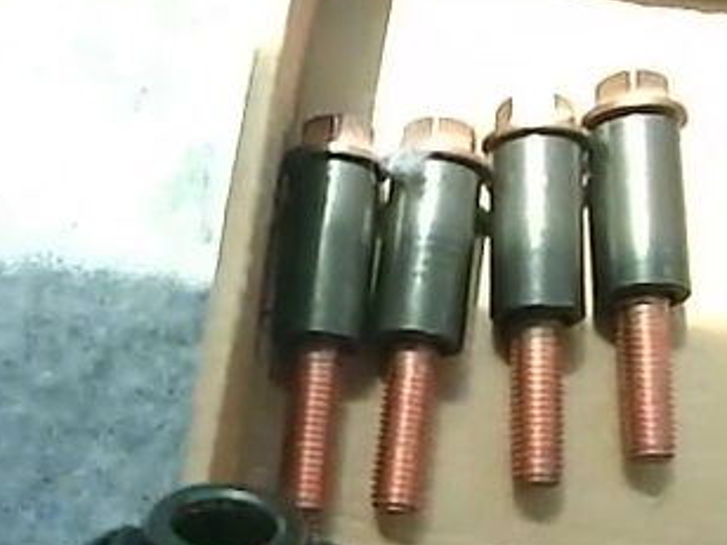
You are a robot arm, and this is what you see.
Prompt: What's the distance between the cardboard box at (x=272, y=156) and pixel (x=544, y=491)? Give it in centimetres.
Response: It comes to 8.1 cm.

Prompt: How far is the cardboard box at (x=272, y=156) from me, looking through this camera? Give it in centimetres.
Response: Somewhere near 18.1 cm.

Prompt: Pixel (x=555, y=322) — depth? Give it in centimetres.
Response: Approximately 20.1 cm.

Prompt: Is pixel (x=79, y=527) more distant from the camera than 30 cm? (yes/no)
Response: no

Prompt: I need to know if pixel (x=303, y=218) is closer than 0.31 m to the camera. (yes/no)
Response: yes

